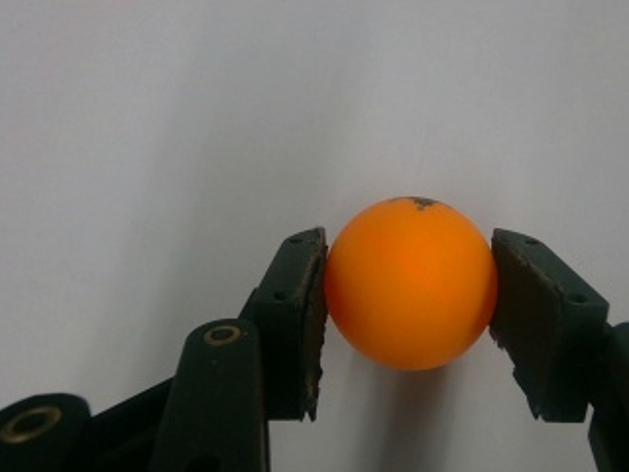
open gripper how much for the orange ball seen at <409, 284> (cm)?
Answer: Close to 3.4 centimetres.
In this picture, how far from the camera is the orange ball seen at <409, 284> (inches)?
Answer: Its depth is about 3.0 inches.
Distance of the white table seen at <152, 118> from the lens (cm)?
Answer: It's 16.6 centimetres away.
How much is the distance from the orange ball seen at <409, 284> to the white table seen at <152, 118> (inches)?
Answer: 5.5 inches or so.
